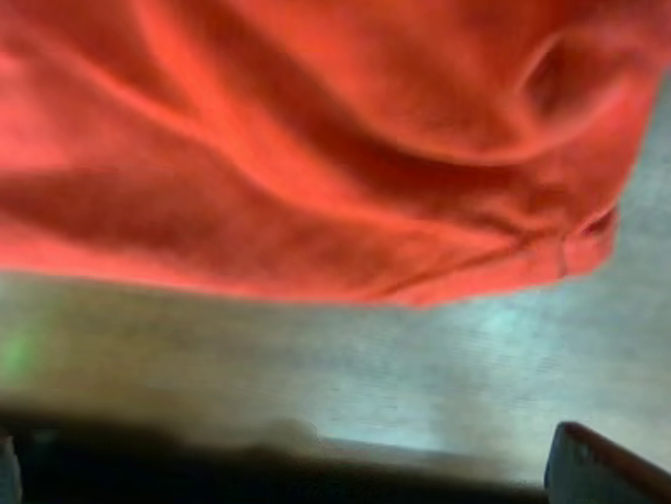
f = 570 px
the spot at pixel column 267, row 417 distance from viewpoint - 21 cm
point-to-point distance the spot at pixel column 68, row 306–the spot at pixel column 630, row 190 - 17 cm
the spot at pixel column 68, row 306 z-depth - 17 cm
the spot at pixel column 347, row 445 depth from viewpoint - 22 cm
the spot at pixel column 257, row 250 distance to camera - 15 cm
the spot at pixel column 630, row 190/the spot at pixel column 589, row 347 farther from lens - the spot at pixel column 589, row 347
